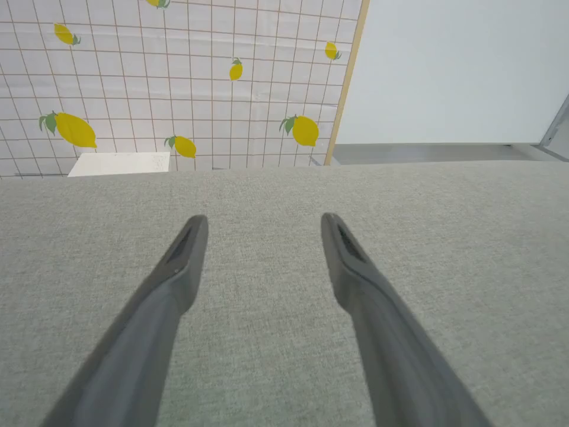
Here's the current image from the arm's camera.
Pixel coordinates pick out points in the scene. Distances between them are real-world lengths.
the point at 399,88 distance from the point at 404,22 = 209 millimetres
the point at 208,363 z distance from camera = 128 millimetres
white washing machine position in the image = not in view
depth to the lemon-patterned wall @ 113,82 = 601 millimetres
